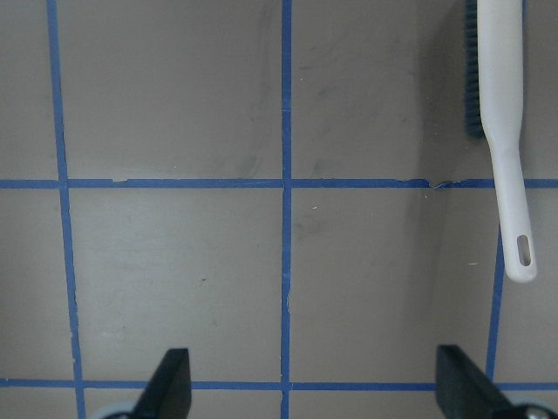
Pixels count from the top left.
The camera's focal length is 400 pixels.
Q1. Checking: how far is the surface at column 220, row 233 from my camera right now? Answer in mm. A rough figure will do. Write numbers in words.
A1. four hundred forty-nine millimetres

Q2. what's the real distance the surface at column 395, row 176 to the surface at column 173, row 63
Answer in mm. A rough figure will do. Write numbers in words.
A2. two hundred sixty-four millimetres

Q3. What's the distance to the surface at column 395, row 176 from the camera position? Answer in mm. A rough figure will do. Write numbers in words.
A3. four hundred thirty-seven millimetres

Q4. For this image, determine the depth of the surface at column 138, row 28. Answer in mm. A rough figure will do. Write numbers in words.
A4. four hundred sixteen millimetres

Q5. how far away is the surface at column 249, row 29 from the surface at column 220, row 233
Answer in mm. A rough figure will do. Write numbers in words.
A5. two hundred eighteen millimetres

